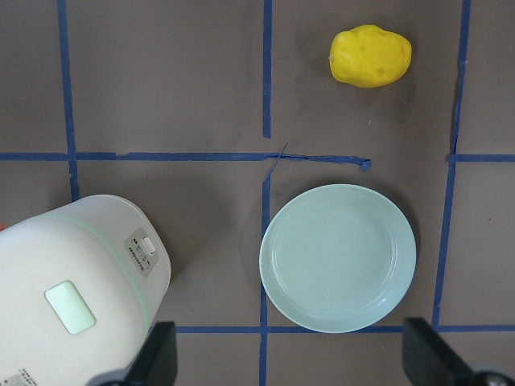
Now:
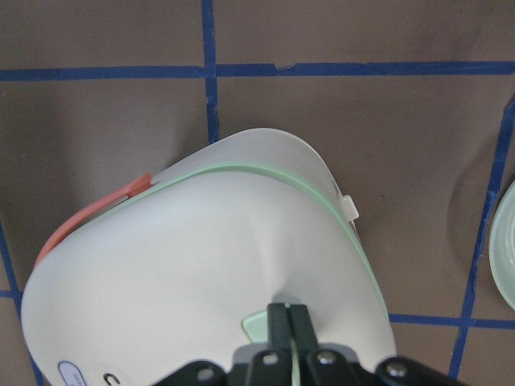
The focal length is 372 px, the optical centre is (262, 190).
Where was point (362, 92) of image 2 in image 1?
[173, 171]
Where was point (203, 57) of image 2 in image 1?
[66, 147]
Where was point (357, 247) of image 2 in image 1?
[120, 263]
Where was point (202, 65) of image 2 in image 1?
[66, 152]
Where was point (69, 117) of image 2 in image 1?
out of view
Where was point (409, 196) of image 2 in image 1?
[212, 239]
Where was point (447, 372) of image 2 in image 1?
[258, 370]
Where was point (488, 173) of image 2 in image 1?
[259, 222]
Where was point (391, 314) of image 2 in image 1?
[212, 327]
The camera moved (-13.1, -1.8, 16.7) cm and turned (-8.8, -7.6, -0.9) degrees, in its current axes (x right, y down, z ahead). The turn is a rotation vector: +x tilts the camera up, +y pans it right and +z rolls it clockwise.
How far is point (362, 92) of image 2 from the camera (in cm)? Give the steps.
Match in image 1: (173, 171)
Lens distortion: small
Without the rotation = (173, 171) rotated by (8.8, 7.6, 0.9) degrees = (223, 113)
Disparity in x = 223 - 362 = -139 px
Pixels from centre = 223 - 262 = -39 px
Depth = (focal length * move right - pixels from centre * move ahead) / disparity = (372 * (-13.1) - (-39) * 16.7) / (-139) = (-4873.2 - (-651.3)) / (-139) = -4221.9 / (-139) = 30.4 cm
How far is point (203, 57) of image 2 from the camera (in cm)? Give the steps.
Match in image 1: (66, 147)
Lens distortion: small
Without the rotation = (66, 147) rotated by (8.8, 7.6, 0.9) degrees = (122, 89)
Disparity in x = 122 - 203 = -81 px
Pixels from centre = 122 - 262 = -140 px
Depth = (focal length * move right - pixels from centre * move ahead) / disparity = (372 * (-13.1) - (-140) * 16.7) / (-81) = (-4873.2 - (-2338)) / (-81) = -2535.2 / (-81) = 31.3 cm
